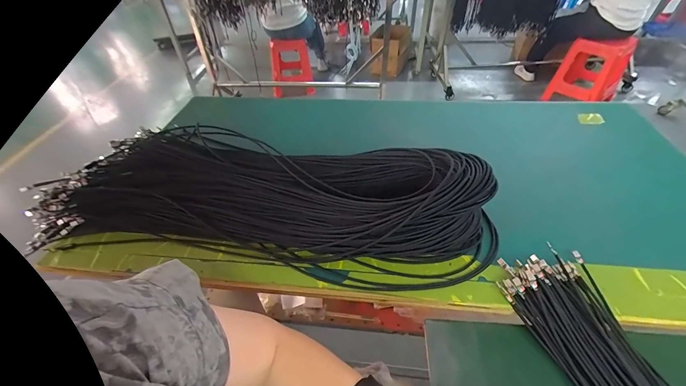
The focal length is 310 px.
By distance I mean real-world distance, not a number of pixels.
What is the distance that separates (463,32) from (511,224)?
196.5 cm

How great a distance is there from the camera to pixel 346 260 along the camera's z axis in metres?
0.489

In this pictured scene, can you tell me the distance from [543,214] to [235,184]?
79.8cm

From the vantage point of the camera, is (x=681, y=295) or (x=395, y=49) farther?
(x=395, y=49)

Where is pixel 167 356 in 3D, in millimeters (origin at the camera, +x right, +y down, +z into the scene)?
(-130, 121, 226)

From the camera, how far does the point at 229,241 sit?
0.532 m

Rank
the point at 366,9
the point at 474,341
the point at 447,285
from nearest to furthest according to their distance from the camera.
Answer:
the point at 474,341
the point at 447,285
the point at 366,9

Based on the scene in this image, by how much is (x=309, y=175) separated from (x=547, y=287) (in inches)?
16.44

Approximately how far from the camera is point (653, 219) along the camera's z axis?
2.326ft

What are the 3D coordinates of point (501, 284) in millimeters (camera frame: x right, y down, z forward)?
(232, 134, 448)

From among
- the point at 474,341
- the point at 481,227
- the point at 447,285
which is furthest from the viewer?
the point at 481,227

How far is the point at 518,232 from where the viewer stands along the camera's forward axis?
2.895ft

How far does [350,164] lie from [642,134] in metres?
0.706

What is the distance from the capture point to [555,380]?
0.381 meters

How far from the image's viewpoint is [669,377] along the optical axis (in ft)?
1.490

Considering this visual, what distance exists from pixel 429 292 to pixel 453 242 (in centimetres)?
8.8

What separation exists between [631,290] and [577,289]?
0.270ft

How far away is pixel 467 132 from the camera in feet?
2.931

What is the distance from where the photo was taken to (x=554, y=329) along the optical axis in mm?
404

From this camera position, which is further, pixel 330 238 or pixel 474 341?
pixel 330 238

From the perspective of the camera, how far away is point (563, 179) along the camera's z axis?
808 millimetres

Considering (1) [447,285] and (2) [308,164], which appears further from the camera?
(2) [308,164]

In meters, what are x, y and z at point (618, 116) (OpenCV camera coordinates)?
(0.654, -0.181, 0.726)
